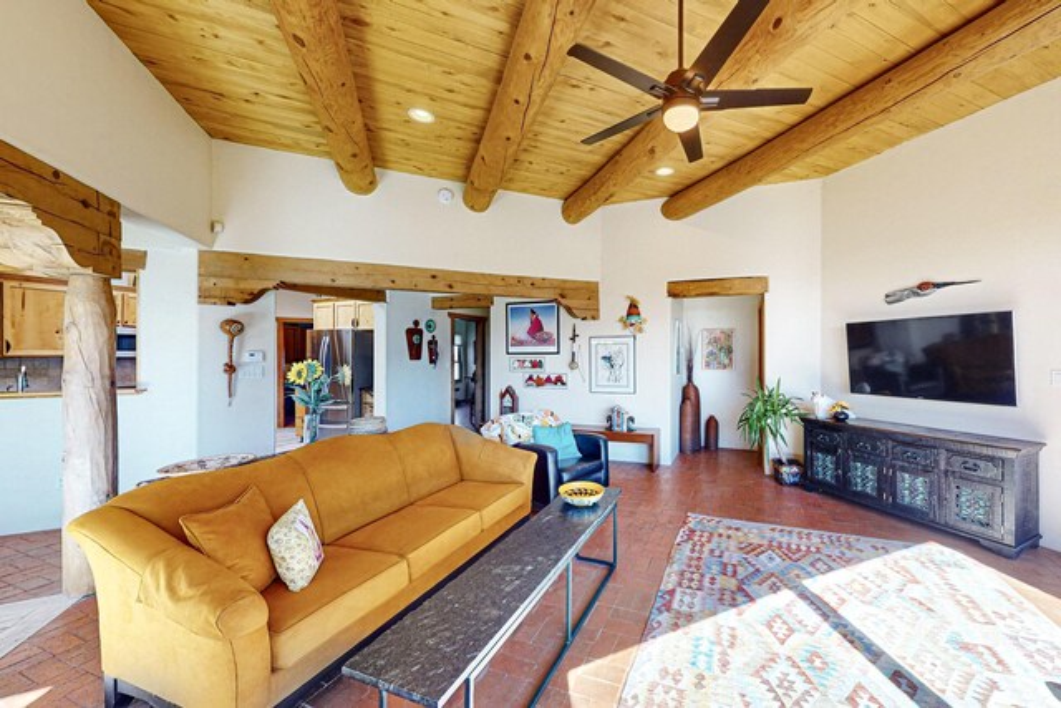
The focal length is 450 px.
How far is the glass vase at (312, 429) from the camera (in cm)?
347.7
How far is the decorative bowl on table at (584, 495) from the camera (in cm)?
286.7
